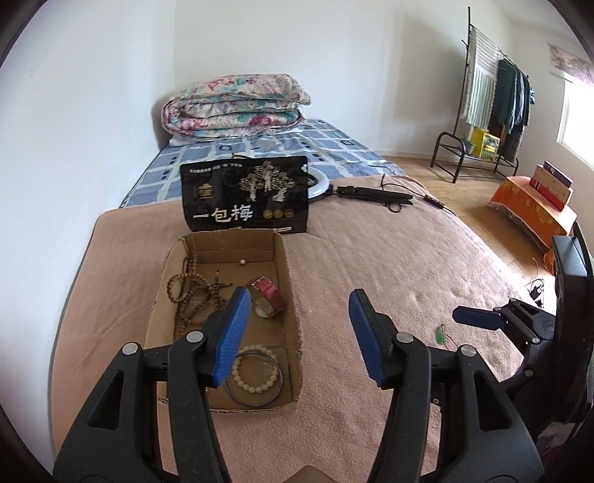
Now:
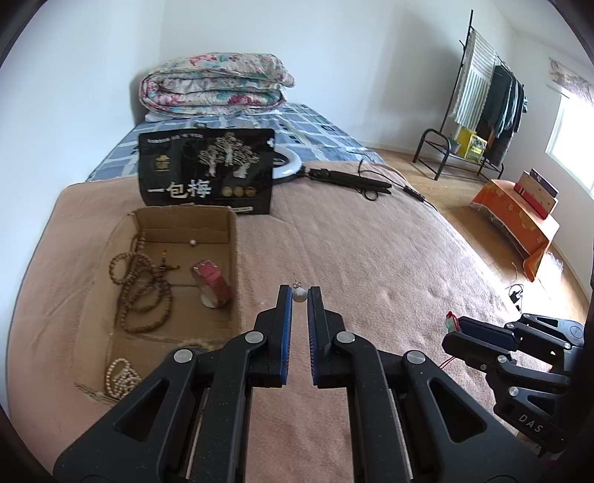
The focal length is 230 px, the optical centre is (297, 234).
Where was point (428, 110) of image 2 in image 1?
[440, 113]
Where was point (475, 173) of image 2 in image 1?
[492, 171]
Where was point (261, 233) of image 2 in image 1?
[301, 250]
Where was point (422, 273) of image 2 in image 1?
[445, 276]
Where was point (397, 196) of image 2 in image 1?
[418, 206]
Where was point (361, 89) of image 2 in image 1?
[373, 99]
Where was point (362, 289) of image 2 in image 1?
[394, 293]
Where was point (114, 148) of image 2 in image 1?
[143, 173]
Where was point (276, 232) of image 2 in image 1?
[314, 248]
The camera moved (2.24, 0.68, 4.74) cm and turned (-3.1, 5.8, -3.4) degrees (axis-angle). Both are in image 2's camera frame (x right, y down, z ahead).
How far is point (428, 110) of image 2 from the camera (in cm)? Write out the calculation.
Same point in image 1: (440, 113)
Lens distortion: too large to triangulate
Estimated depth ~ 175.4 cm
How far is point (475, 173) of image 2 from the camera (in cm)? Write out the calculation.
Same point in image 1: (492, 171)
Lens distortion: too large to triangulate
Estimated depth ~ 233.1 cm
